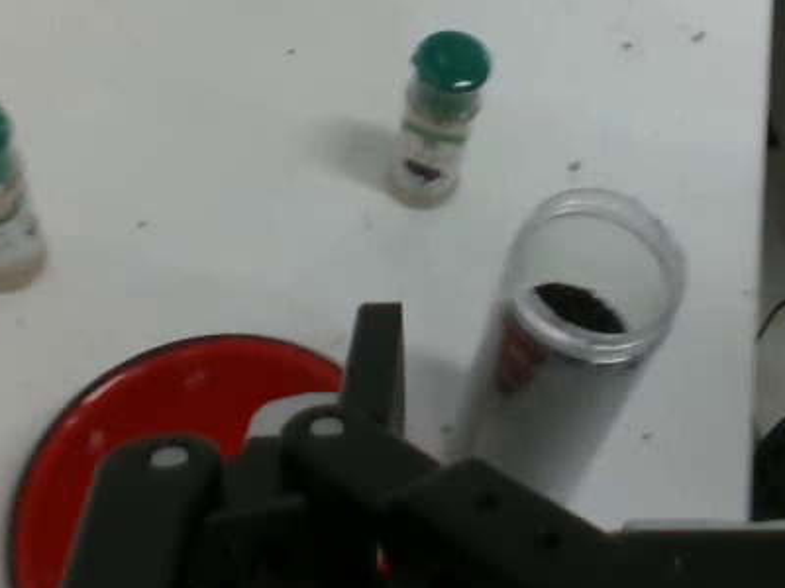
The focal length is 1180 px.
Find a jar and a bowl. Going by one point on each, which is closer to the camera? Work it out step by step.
Jar: pixel (577, 320), depth ≈ 42.1 cm
Bowl: pixel (138, 418), depth ≈ 49.9 cm
Comparison: 42.1 < 49.9
Closer to the camera: jar
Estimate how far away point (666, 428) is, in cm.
57.5
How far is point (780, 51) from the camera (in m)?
1.465
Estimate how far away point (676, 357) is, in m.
0.597
